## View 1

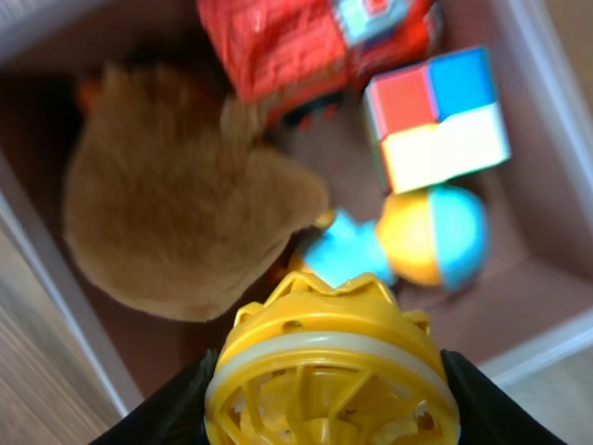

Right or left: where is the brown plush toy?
left
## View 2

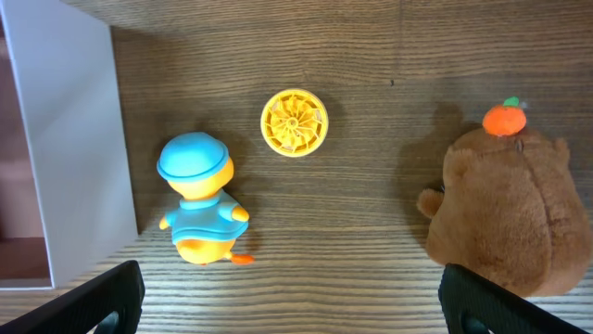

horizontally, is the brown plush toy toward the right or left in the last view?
right
